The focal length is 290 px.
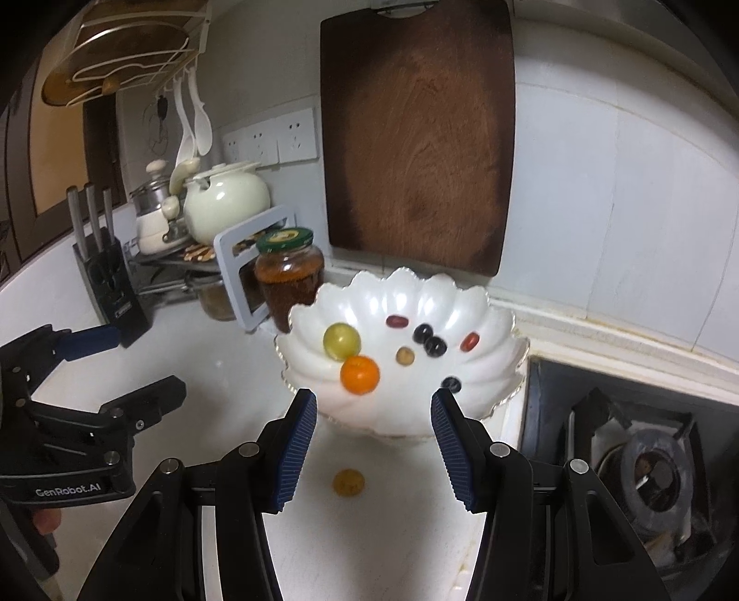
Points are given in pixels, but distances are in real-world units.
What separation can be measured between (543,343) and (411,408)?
0.236 meters

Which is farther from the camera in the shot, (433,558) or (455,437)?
(433,558)

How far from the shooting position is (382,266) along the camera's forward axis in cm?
47.4

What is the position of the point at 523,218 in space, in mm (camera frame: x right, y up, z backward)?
(200, 131, -325)

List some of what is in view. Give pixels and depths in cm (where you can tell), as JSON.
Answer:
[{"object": "gas stove", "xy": [647, 467]}, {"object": "white scalloped bowl", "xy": [488, 310], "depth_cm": 36.1}, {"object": "brown cutting board", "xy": [418, 139], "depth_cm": 30.4}, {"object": "green round fruit", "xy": [341, 341], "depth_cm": 34.2}, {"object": "small yellow-brown fruit", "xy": [349, 482], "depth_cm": 22.1}, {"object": "green lid", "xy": [286, 240], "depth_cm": 35.8}]

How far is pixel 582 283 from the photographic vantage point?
32.4 cm

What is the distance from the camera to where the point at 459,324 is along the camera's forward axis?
0.392 meters

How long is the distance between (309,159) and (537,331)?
1.500 feet

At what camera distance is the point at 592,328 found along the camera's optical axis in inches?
13.10

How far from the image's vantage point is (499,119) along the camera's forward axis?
245mm

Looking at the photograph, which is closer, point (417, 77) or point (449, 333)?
point (417, 77)

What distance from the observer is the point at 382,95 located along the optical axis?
0.287 m

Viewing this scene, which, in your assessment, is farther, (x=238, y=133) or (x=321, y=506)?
(x=238, y=133)

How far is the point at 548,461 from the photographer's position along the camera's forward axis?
224 millimetres

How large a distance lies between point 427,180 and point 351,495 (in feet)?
1.197

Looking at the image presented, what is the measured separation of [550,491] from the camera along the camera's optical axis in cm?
6.0

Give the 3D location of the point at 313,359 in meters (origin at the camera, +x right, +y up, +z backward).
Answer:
(-0.073, -0.051, -0.342)

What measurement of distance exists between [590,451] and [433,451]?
0.512ft
